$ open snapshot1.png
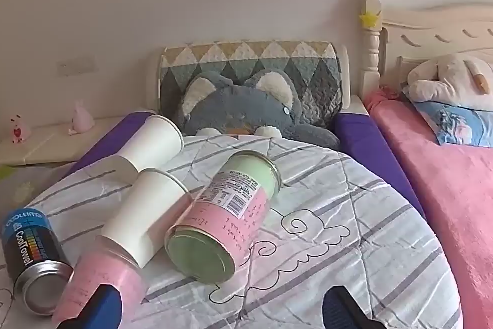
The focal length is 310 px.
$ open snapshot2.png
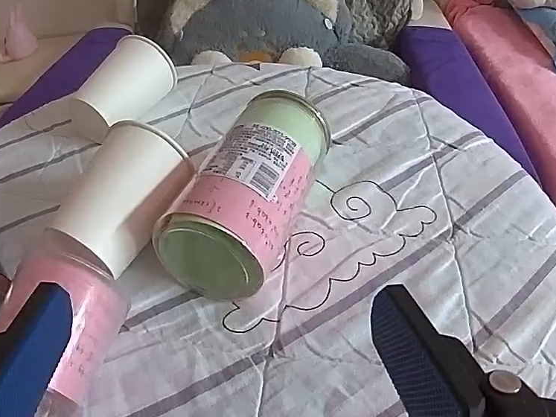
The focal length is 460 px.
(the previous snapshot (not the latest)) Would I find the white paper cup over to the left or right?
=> left
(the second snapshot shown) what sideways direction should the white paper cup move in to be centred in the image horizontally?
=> right
